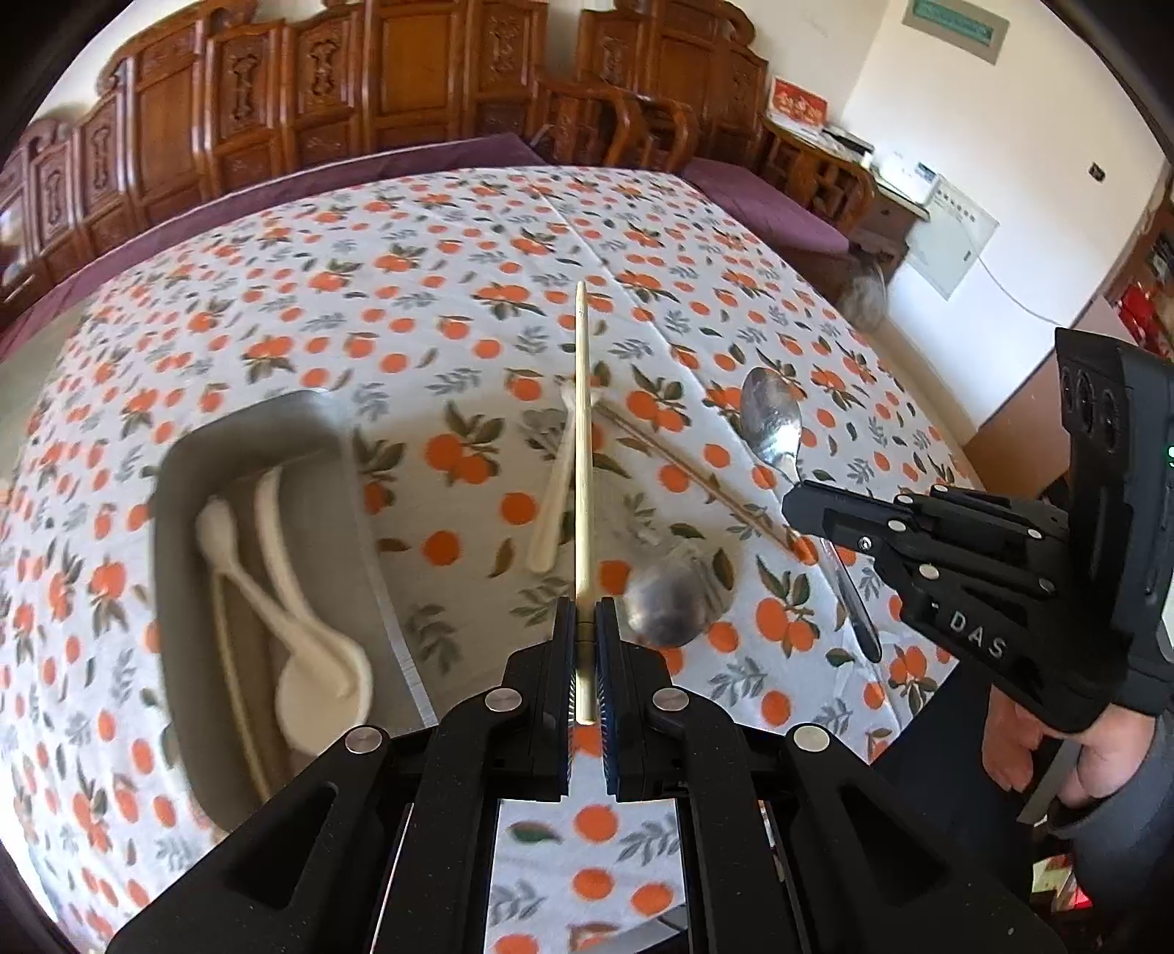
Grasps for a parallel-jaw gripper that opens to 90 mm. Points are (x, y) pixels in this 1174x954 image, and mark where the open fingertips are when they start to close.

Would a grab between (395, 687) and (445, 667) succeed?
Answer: Yes

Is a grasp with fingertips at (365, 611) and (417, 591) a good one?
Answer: Yes

